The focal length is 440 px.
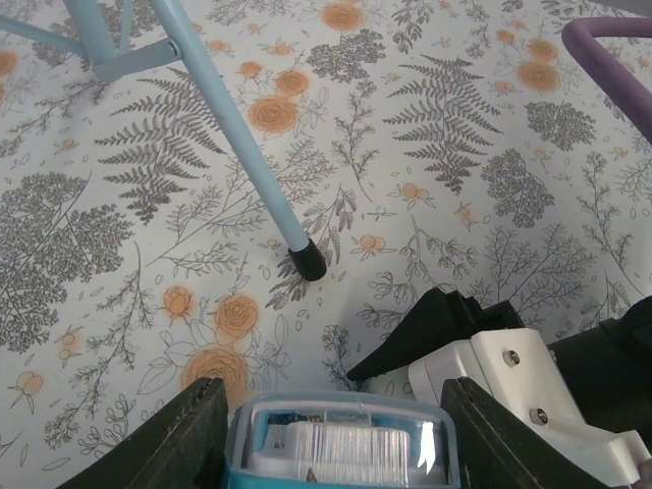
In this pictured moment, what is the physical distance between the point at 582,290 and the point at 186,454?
318 mm

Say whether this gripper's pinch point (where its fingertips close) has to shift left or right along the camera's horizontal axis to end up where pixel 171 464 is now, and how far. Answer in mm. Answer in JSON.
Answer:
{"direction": "left", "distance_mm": 24}

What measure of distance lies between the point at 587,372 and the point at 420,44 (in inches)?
13.36

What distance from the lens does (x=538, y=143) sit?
37.1cm

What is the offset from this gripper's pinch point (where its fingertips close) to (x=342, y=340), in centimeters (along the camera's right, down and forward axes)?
(0.9, 2.7, 18.5)

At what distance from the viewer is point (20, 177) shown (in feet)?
1.050

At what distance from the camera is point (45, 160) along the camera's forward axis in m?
0.329

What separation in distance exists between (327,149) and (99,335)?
21.0cm

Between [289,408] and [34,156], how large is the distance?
0.345 meters

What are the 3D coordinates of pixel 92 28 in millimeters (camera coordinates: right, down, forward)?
(-156, -144, 291)

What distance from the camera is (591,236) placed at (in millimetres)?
330

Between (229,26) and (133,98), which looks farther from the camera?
(229,26)

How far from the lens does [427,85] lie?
39.5cm

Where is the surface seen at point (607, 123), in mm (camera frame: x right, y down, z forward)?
(251, -107, 388)

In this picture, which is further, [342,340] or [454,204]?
[454,204]

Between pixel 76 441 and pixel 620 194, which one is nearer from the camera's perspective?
pixel 76 441

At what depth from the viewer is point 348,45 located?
413 millimetres

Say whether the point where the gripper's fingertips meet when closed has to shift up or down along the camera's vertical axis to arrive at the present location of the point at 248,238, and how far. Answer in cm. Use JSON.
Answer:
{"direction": "up", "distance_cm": 3.8}

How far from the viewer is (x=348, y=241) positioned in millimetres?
314

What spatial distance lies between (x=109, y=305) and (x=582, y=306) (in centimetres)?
31.6

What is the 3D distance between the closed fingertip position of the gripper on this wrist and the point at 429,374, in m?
0.077

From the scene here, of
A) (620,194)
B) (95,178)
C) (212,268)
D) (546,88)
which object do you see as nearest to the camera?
(212,268)

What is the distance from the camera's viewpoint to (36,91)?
360mm

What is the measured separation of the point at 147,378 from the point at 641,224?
1.221 ft

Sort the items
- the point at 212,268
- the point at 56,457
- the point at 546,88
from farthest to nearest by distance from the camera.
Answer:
the point at 546,88 > the point at 212,268 > the point at 56,457

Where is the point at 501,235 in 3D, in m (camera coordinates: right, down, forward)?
(0.130, -0.006, 0.325)

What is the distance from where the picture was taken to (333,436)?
0.073 metres
